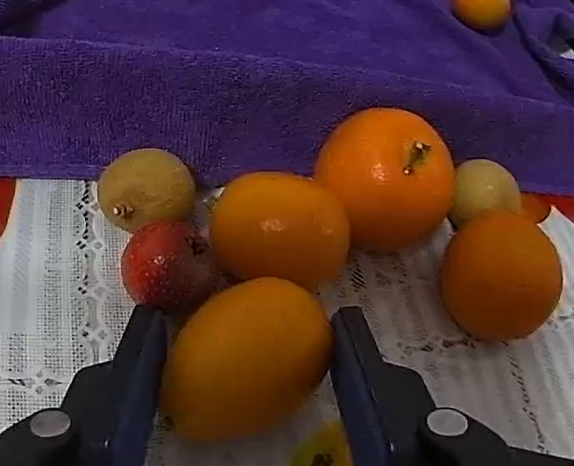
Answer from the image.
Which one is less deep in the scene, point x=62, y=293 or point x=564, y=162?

point x=62, y=293

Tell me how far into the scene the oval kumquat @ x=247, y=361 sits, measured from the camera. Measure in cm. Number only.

10.7

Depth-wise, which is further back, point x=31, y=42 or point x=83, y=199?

point x=83, y=199

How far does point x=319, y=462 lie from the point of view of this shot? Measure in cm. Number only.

12.3

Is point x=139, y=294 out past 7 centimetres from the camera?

Yes

